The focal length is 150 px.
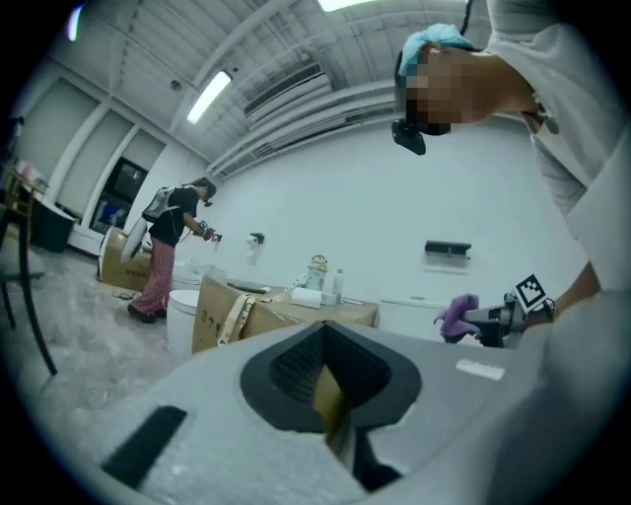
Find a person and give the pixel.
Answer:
[171, 252]

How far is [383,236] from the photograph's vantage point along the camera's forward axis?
1.073 metres

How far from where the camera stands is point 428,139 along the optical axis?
106.8 cm

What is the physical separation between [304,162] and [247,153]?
1.358 meters

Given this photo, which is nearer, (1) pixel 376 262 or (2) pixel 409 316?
(2) pixel 409 316

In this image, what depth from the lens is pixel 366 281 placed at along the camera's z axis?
1.038 metres

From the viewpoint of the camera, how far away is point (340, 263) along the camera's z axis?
1.173m

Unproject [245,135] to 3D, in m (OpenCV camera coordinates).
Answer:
(-1.330, -2.021, 2.092)

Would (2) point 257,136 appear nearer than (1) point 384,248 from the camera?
No

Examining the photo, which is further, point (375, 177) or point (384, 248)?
point (375, 177)

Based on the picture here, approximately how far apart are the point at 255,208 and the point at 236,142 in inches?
59.52

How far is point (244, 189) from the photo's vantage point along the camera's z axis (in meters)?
2.402

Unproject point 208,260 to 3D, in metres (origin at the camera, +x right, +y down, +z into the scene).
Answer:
(-2.018, 0.204, 2.325)

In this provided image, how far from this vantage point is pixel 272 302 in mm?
418

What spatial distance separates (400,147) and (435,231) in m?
0.928

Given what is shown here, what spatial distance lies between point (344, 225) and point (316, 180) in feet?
2.269

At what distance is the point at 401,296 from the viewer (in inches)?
35.34

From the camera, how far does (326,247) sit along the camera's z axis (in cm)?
127.7
